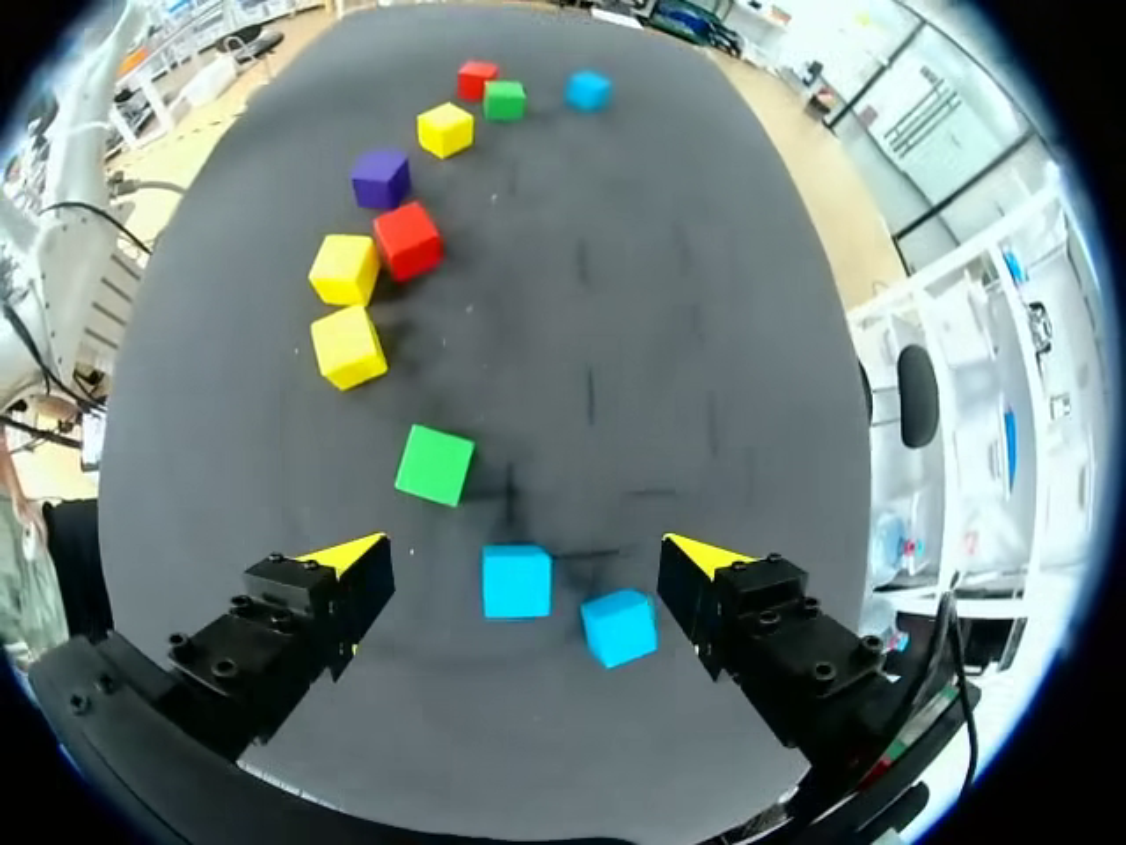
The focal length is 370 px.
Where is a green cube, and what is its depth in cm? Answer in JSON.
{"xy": [435, 456], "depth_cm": 15.8}
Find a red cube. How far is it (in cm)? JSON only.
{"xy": [409, 236], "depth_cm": 17.9}
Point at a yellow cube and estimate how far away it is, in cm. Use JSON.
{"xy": [345, 342], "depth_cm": 16.1}
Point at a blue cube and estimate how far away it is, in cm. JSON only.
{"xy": [514, 571], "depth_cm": 15.2}
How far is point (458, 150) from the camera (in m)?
0.233
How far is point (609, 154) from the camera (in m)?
0.258
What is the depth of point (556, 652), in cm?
17.6
